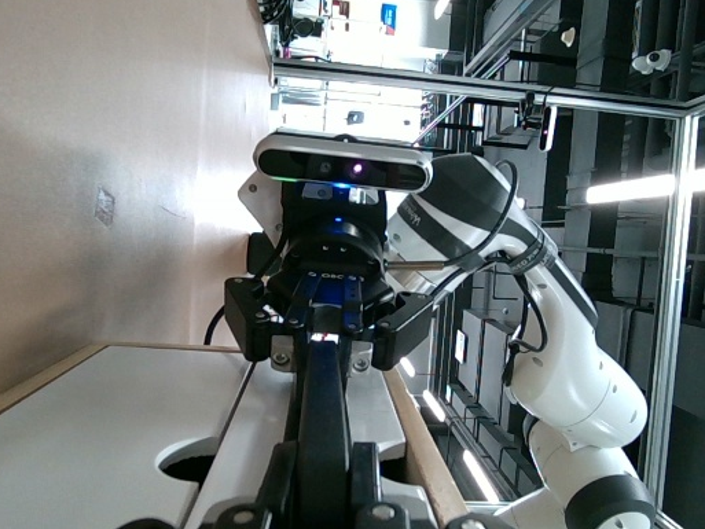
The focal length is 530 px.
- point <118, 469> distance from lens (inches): 8.1
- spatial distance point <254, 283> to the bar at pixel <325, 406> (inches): 6.5
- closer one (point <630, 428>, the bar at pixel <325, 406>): bar at pixel <325, 406>
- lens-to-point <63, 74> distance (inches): 12.2
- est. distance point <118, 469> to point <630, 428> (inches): 21.7
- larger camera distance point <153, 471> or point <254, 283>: point <254, 283>
